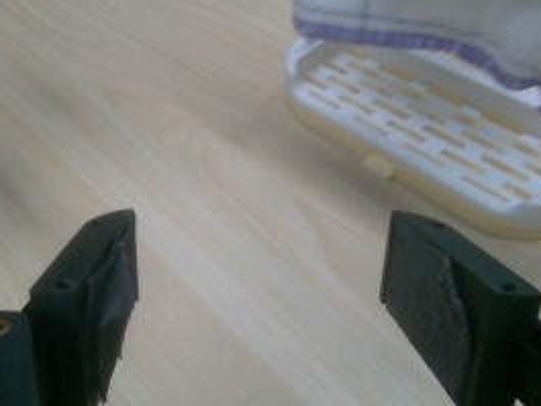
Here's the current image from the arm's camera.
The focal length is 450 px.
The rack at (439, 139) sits 23.4 cm from the camera.
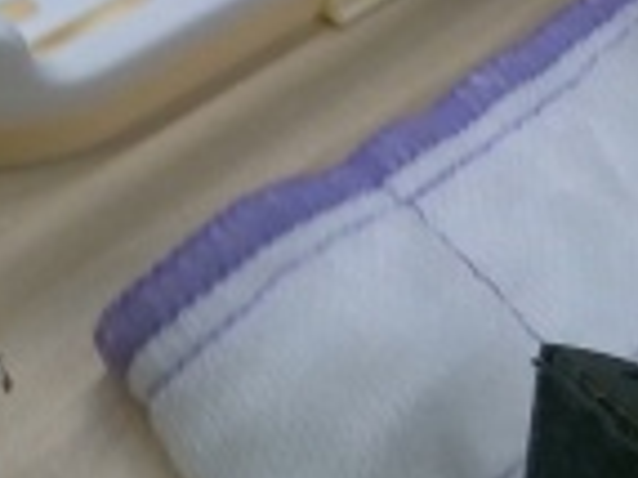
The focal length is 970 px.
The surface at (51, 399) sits 11.9 cm from the camera.
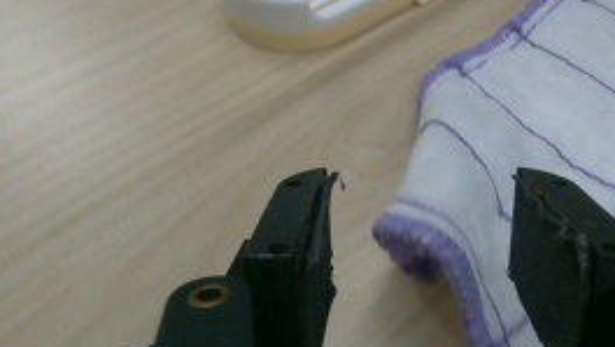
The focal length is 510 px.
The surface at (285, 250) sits 7.6 cm from the camera.
